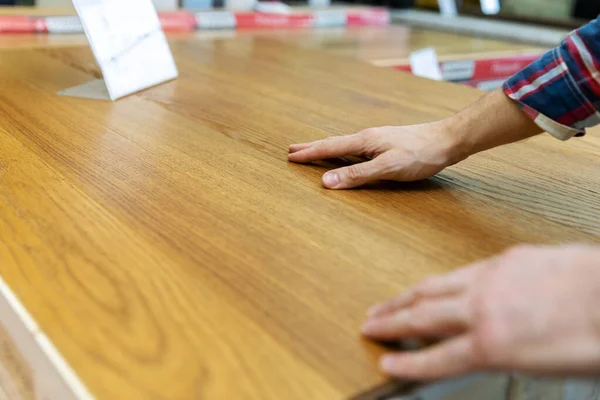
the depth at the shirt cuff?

119.2 cm.

